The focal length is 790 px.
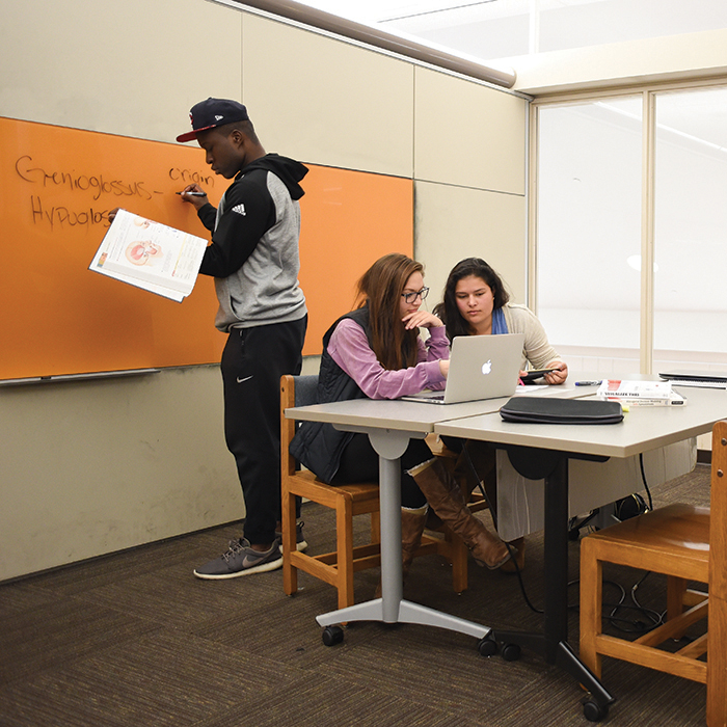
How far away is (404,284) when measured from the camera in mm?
2740

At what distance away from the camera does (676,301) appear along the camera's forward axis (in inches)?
217

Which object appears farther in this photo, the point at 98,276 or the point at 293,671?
the point at 98,276

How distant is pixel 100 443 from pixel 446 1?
12.5ft

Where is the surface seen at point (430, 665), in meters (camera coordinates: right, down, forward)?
(0.19, 0.88, 2.30)

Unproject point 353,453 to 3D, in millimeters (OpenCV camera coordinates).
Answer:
(-33, 303, 2670)

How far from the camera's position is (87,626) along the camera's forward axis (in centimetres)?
264

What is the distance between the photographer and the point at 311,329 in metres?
4.25

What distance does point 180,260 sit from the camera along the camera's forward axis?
2.95 m

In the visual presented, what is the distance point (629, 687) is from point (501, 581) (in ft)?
2.93

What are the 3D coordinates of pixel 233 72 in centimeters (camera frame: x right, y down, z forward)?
(-62, -139, 377)

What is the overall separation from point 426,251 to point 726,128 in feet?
7.10

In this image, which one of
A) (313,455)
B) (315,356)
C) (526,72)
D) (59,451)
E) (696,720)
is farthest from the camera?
(526,72)

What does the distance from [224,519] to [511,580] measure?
4.91ft

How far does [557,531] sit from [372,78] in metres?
3.18

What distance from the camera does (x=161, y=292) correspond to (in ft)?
9.46

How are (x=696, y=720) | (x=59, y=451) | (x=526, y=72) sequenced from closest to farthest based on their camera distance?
(x=696, y=720) → (x=59, y=451) → (x=526, y=72)

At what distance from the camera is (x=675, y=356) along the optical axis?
5.48m

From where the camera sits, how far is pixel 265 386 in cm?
313

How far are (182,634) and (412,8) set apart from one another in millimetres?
4265

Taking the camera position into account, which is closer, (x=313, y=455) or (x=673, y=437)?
(x=673, y=437)

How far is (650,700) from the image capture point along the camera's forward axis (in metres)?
2.09

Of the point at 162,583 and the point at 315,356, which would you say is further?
the point at 315,356
